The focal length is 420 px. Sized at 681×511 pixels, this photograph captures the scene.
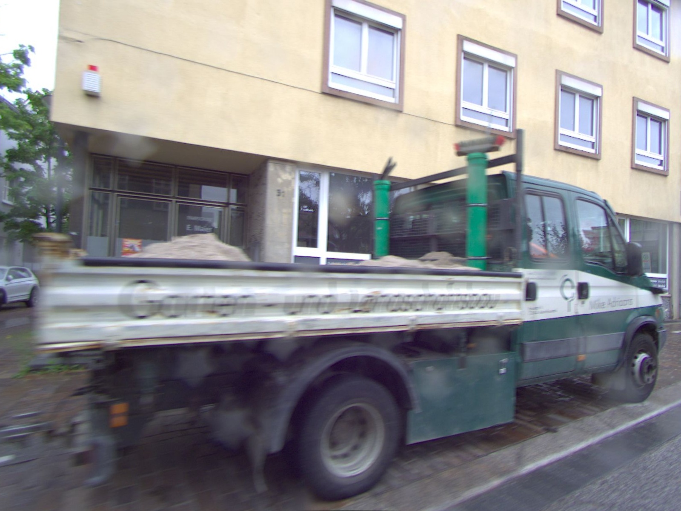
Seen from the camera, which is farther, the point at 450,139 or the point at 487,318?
the point at 450,139

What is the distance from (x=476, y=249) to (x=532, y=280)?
51cm

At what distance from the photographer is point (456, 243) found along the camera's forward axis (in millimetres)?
3940

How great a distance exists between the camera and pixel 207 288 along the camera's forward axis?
2145 mm

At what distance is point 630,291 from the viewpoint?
449cm

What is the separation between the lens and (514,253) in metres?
3.29

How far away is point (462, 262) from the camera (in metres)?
3.52

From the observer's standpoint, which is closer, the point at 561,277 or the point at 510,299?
the point at 510,299

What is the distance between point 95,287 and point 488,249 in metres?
2.95

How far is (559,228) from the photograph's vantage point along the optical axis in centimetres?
386

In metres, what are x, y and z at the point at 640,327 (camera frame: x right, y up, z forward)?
(3.52, -0.81, 4.81)

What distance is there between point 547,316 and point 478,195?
4.05ft

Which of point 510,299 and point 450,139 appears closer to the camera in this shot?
point 510,299

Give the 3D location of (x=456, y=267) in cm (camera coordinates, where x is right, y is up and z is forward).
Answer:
(85, -9, 305)

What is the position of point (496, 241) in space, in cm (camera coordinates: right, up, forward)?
(133, 11, 353)

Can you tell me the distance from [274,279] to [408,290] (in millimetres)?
921

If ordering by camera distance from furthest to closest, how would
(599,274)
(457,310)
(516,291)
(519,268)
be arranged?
(599,274) → (519,268) → (516,291) → (457,310)

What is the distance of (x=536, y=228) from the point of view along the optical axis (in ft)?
13.5

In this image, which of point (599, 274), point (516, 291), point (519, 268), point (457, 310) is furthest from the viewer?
point (599, 274)

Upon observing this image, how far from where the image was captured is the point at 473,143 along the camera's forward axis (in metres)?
3.61

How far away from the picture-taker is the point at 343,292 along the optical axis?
2507 mm

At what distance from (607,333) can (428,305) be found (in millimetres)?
2559

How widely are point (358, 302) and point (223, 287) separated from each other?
822 millimetres
